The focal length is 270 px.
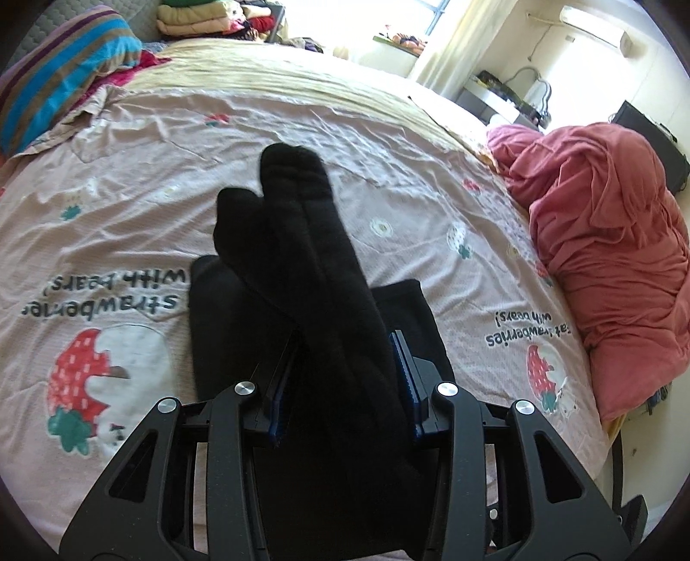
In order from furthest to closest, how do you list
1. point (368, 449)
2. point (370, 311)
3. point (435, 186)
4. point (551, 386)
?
point (435, 186), point (551, 386), point (370, 311), point (368, 449)

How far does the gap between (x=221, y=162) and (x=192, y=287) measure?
0.675 feet

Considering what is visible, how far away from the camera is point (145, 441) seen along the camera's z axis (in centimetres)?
4.7

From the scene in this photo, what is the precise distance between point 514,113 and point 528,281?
218.3 centimetres

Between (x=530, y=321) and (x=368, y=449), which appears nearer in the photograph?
(x=368, y=449)

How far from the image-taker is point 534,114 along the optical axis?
169.1cm

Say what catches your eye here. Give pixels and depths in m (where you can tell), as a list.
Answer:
- rumpled red-pink blanket (604, 258)
- soft black garment (327, 311): 0.096 m
- pink strawberry-print bedsheet (129, 181): 0.249 m
- striped pillow (56, 73)

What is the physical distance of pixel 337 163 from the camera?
40.9 cm

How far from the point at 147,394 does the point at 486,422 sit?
22.9 centimetres

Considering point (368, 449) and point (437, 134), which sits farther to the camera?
point (437, 134)

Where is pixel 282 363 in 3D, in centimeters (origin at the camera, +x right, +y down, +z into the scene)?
(-2.2, 3.1, 8.8)

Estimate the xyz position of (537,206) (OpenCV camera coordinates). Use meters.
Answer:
(0.451, -0.160, 0.487)

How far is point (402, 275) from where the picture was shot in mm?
326

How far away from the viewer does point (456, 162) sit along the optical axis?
58.9cm

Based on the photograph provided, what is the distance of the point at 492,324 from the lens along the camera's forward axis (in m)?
0.330

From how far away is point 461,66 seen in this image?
1879mm

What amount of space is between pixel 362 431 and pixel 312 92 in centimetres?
77.5

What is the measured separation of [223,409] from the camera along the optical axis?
0.065 metres
